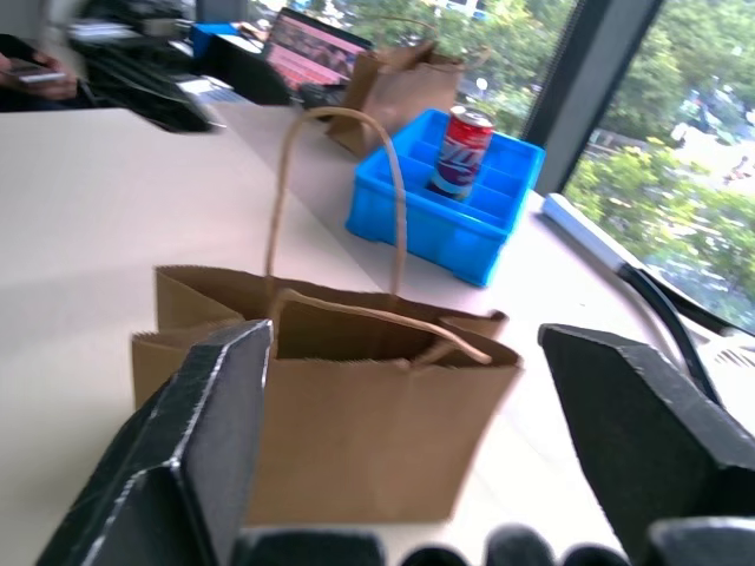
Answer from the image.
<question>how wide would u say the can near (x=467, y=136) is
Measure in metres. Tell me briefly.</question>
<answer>In reality, the can near (x=467, y=136) is 0.048 m wide.</answer>
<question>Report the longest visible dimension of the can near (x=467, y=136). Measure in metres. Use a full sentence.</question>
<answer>A ruler laid along the can near (x=467, y=136) would read about 0.100 m.</answer>
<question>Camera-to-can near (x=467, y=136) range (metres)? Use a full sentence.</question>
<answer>The can near (x=467, y=136) appears at a camera distance of 0.520 m.</answer>
